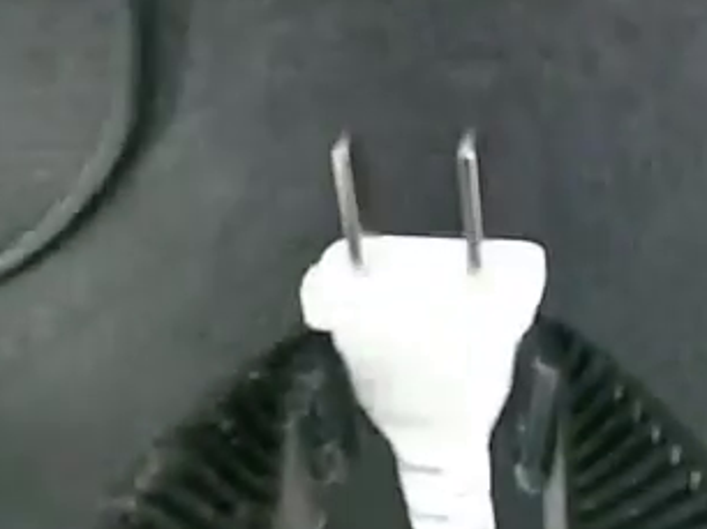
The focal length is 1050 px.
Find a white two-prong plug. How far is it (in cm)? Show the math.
Pixel: (428, 317)
Opposite edges: (303, 316), (514, 357)
Size in pixels = sqrt((514 - 303)^2 + (357 - 316)^2) = 215 px
Real size: about 2.6 cm
Depth = focal length * real size / size in pixels = 1050 * 2.6 / 215 = 12.7 cm
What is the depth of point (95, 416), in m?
0.153
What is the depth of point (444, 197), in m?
0.137
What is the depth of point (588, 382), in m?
0.118
